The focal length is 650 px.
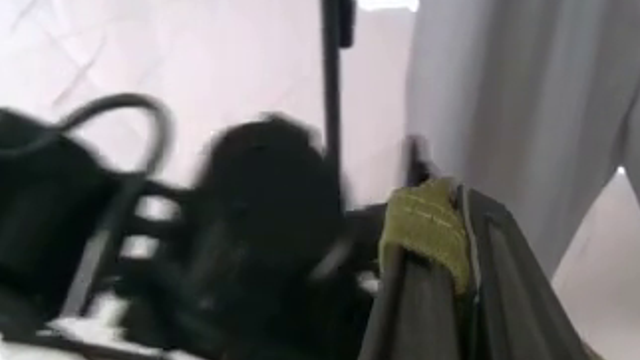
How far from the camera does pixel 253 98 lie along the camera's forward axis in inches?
59.59

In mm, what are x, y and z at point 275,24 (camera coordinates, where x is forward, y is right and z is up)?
(1711, -109, 395)

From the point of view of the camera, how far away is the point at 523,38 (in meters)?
0.486

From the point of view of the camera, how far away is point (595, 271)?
1.156 meters

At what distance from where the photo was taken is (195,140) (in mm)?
1422

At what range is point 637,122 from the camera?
1.877ft

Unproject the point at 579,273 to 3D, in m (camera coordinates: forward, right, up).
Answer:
(1.154, 0.487, -0.175)

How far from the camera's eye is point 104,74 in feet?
5.200

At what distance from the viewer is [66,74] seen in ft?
5.205

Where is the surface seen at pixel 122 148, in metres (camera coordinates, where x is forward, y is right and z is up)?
(1.410, -0.408, 0.063)

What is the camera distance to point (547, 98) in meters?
0.519

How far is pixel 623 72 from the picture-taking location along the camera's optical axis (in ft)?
1.739
